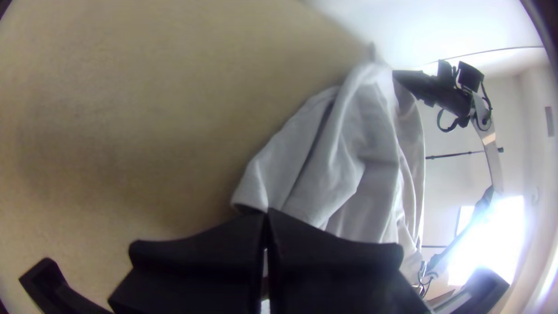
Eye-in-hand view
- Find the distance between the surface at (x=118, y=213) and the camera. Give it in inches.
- About 3.2 inches from the camera.
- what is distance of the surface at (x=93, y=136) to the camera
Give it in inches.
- 3.0 inches, roughly.
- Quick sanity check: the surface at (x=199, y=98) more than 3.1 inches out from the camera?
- Yes
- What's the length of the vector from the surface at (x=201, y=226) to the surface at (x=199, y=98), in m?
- That's roughly 0.077 meters.
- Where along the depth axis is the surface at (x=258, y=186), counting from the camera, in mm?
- Roughly 113 millimeters from the viewpoint.
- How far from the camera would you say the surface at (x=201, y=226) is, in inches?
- About 4.3 inches from the camera.
